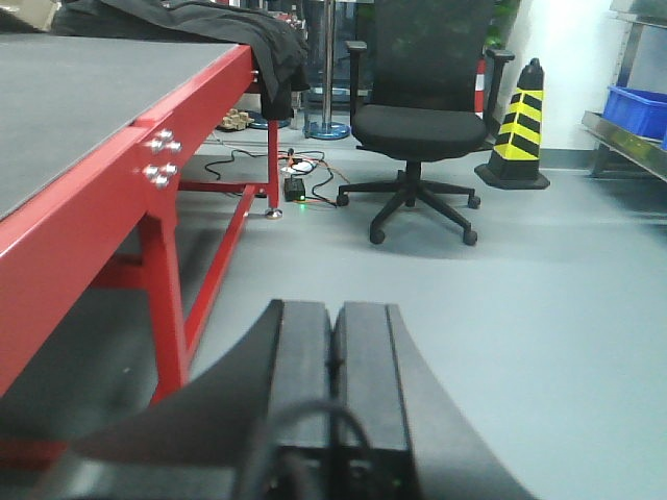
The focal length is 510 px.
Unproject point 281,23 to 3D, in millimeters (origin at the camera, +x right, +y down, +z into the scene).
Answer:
(-124, -636, 1632)

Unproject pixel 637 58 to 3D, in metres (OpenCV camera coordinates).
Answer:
(1.546, -0.817, 2.545)

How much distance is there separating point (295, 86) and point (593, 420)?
134.3 cm

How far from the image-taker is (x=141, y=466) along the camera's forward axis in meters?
0.058

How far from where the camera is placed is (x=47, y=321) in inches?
17.00

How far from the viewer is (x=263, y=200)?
242.0 cm

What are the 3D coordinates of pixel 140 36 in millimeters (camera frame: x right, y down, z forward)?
(-491, -512, 1413)

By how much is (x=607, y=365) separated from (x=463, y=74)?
127.1 cm

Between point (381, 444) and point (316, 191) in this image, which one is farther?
point (316, 191)

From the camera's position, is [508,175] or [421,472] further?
[508,175]

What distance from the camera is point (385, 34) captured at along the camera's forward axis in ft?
7.081

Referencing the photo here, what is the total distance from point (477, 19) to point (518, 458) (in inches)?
65.36

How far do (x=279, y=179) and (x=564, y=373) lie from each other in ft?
5.380

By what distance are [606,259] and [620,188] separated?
855 millimetres

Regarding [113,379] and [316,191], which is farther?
[316,191]

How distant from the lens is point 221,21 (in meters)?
1.488

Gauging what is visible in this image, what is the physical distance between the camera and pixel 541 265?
1923mm

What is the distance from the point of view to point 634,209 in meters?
2.387

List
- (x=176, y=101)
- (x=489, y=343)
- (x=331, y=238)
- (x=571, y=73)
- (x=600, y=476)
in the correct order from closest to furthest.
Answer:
(x=176, y=101) → (x=600, y=476) → (x=489, y=343) → (x=331, y=238) → (x=571, y=73)

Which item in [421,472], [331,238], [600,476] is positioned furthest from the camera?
[331,238]

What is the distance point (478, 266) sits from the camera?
1.915 meters

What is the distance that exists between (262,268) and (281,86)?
2.108 feet

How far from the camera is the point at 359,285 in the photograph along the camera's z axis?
69.80 inches
